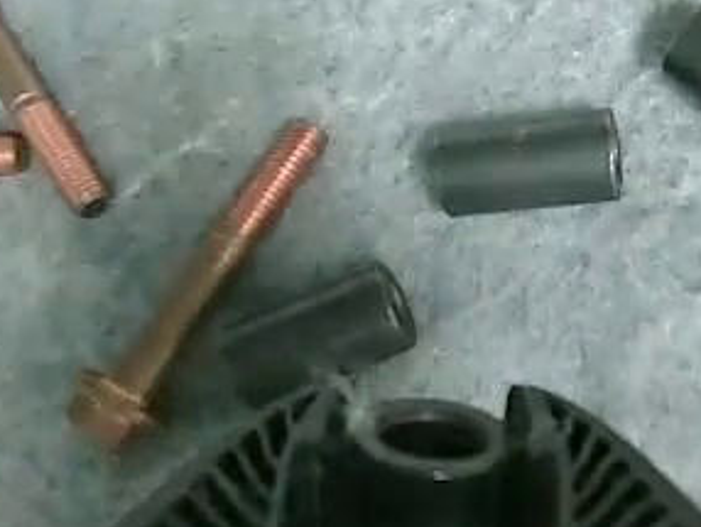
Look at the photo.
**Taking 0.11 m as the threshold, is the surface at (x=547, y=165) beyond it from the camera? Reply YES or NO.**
YES.

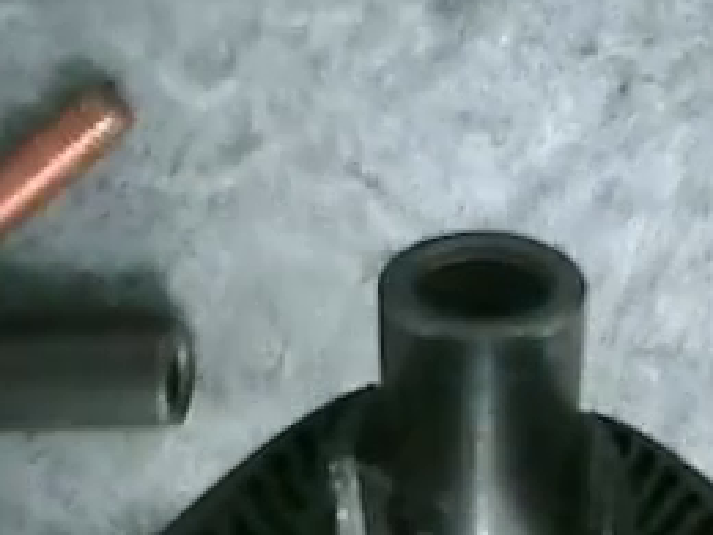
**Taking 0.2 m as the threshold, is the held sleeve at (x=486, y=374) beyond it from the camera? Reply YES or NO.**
NO.

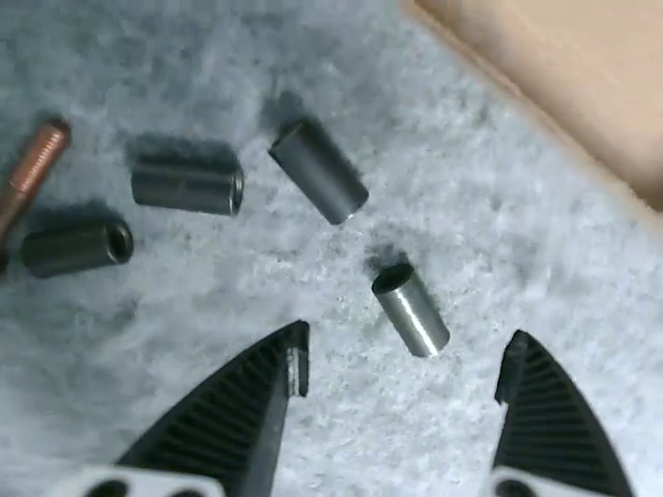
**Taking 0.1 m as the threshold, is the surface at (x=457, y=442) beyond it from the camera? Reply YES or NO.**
YES.

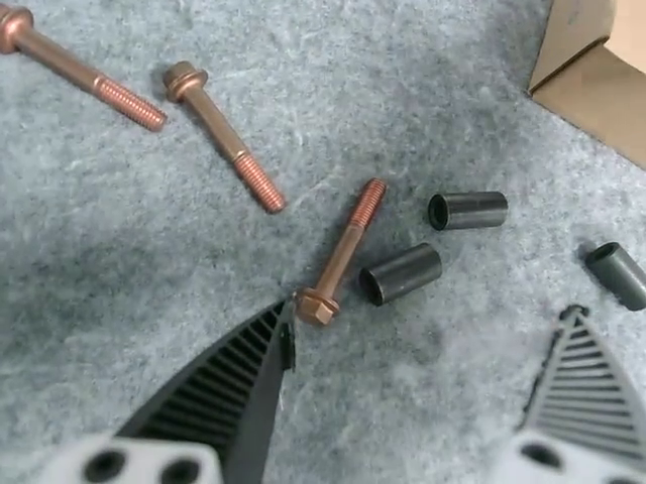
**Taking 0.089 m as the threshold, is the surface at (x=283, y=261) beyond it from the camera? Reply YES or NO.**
YES.

